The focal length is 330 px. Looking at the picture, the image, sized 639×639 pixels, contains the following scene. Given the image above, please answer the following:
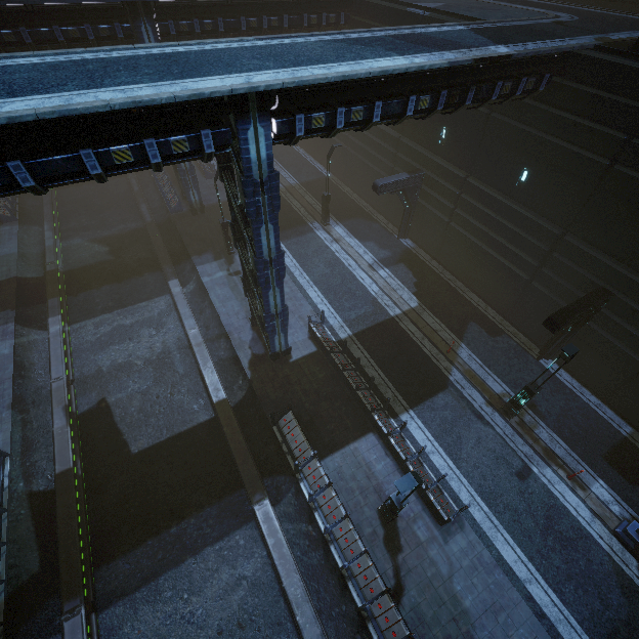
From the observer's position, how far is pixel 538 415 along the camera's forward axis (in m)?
15.4

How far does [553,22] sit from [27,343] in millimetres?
30725

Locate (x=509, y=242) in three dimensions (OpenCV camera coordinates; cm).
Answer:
(1004, -409, 1723)

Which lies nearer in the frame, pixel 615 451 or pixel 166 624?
pixel 166 624

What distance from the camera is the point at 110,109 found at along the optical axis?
6570 mm

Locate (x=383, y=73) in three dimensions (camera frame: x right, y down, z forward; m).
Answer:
(1.72, -6.59, 8.78)

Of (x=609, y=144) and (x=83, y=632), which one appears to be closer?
(x=83, y=632)

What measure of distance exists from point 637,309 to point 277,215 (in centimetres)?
1493

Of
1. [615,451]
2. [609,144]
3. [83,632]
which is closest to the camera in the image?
[83,632]

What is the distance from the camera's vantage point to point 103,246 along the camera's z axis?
80.3ft

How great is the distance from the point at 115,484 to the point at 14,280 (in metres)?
15.2

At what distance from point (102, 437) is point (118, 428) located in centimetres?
69

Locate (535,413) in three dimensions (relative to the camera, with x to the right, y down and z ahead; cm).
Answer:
(1026, 446, 1547)

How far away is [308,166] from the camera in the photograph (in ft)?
103

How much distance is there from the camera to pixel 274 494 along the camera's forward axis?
13.9 metres

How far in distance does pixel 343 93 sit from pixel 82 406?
58.5 feet

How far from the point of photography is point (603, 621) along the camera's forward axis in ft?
35.2

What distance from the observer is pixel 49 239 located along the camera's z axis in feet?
77.7

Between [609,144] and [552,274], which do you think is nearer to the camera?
[609,144]

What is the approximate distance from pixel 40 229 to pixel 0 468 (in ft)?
64.2

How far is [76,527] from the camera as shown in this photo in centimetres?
1244

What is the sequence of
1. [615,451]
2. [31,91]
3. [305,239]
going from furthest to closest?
[305,239], [615,451], [31,91]

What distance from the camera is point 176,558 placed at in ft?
40.9
